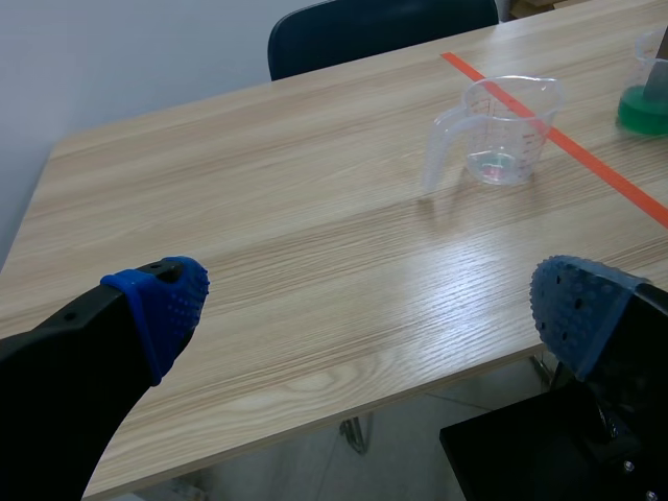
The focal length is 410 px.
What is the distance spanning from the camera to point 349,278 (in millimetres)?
380

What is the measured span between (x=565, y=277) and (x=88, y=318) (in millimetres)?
98

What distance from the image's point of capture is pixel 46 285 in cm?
42.6

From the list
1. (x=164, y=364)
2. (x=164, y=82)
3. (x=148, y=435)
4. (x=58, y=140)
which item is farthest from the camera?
(x=164, y=82)

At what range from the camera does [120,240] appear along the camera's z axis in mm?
462

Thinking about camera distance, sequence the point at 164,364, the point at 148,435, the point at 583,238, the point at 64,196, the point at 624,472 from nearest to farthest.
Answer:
the point at 164,364 < the point at 148,435 < the point at 583,238 < the point at 624,472 < the point at 64,196

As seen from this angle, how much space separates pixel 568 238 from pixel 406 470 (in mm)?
747

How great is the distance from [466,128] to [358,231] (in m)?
0.144

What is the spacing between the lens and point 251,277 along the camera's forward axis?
15.65 inches

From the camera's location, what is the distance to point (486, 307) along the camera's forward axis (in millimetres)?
338

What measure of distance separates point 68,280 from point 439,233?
388 millimetres

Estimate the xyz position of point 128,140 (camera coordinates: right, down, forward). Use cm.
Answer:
(-32.0, -18.2, 62.5)

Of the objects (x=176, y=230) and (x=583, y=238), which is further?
(x=176, y=230)

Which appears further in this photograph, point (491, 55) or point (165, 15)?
point (165, 15)

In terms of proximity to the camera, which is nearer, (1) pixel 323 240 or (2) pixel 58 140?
(1) pixel 323 240

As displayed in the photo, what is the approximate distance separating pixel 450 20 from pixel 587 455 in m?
0.731

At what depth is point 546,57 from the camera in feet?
2.073

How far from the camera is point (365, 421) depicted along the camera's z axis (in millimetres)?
1019

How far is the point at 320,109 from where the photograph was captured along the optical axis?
2.004ft

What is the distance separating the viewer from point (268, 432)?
0.292 meters

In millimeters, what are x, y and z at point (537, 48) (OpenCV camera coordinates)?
(324, -342, 659)

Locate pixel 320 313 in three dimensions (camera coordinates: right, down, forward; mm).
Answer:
(-14, 48, 357)

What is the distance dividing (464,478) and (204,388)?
32.1 cm
